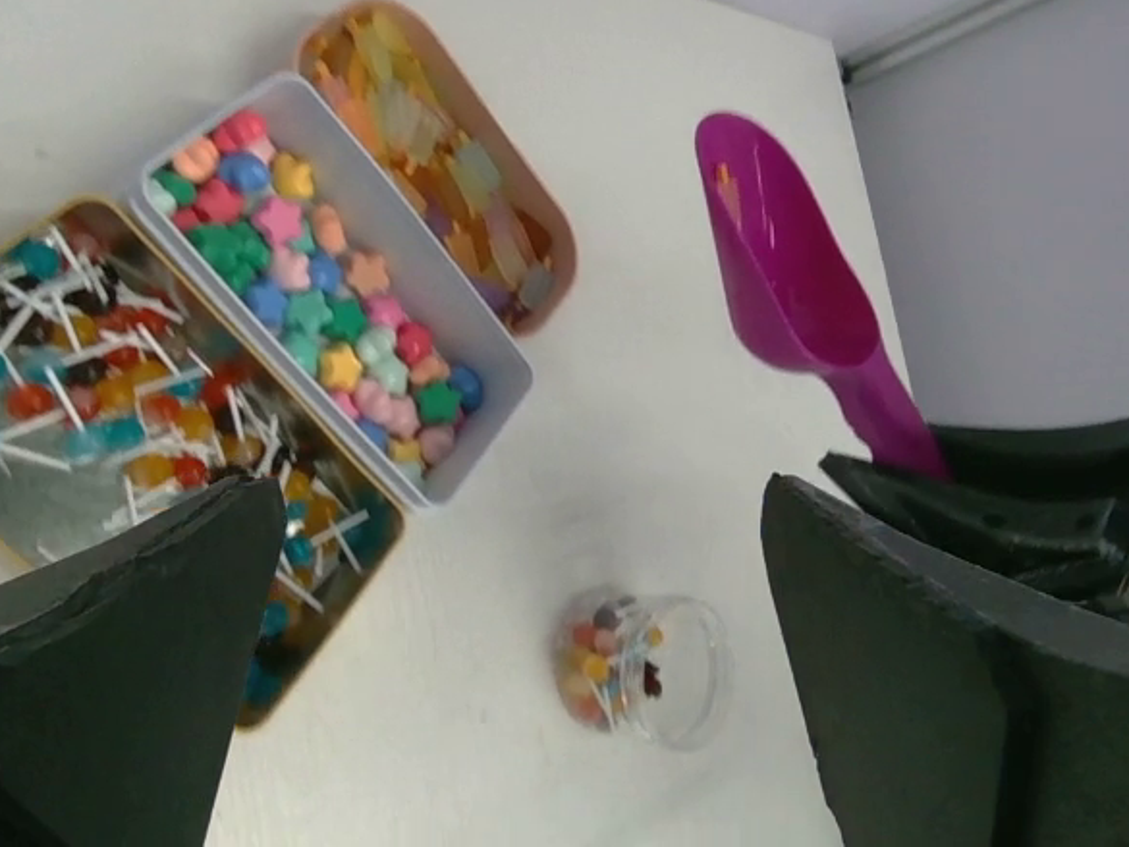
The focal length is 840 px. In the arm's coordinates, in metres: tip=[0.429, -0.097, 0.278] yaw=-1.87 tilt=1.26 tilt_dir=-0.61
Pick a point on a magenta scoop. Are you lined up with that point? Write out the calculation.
Magenta scoop: pixel (799, 305)
Where the gripper would land, going straight down: (79, 555)
Offset right in the picture ~ 0.215 m
Offset up in the picture ~ 0.106 m
Picture right, in the arm's axes = (cos(yaw), sin(yaw)) = (cos(-1.87), sin(-1.87)) = (-0.295, -0.956)
Picture up, in the arm's axes = (-sin(yaw), cos(yaw)) = (0.956, -0.295)
Move = offset right * picture right + offset up * picture up = 0.215 * (-0.295, -0.956) + 0.106 * (0.956, -0.295) = (0.038, -0.237) m
New position = tip + move = (0.429, -0.097) + (0.038, -0.237) = (0.467, -0.334) m
Length of the move = sqrt(0.038**2 + (-0.237)**2) = 0.240 m
Lined up (within 0.02 m)? 0.240 >= 0.02, so no
